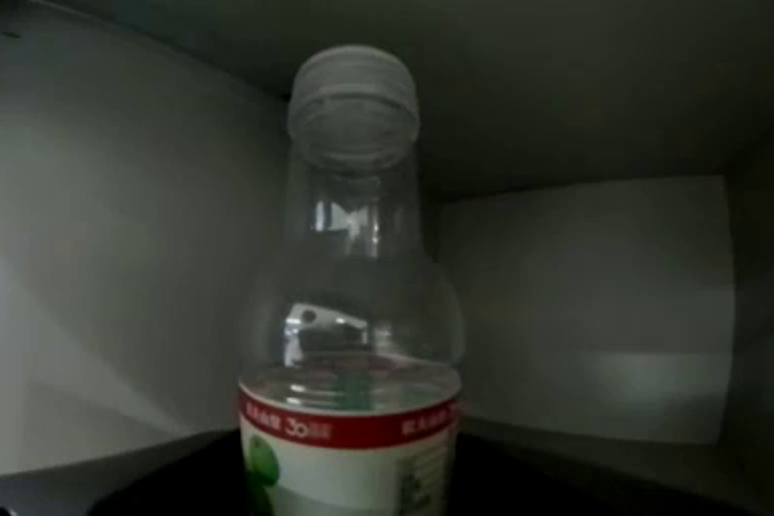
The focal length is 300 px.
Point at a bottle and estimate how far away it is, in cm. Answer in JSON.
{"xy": [353, 324], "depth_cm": 6.5}
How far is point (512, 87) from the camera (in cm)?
12.5
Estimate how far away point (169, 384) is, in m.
0.104
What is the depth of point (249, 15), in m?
0.089
